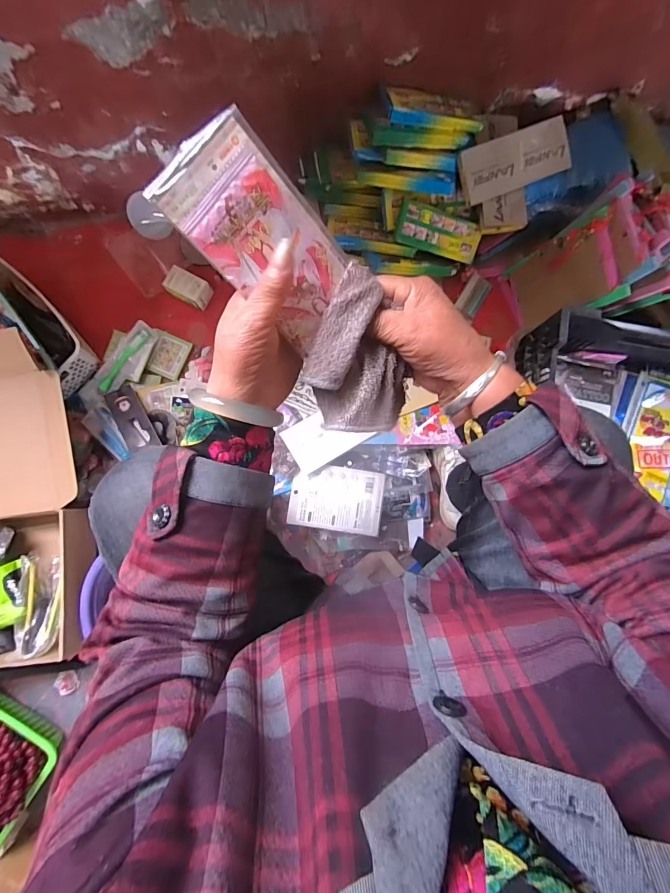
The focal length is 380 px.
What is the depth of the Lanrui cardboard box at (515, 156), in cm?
71.0
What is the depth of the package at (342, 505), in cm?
74.7
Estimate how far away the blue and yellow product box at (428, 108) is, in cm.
66.2
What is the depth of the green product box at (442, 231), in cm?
75.6
